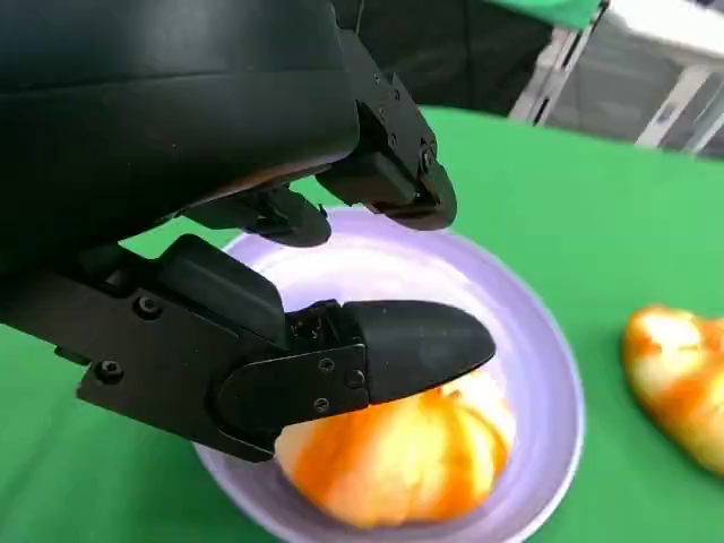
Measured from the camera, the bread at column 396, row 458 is 16.1 cm away.
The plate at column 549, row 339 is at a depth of 24.4 cm.
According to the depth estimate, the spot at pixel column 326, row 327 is 11.2 cm from the camera.
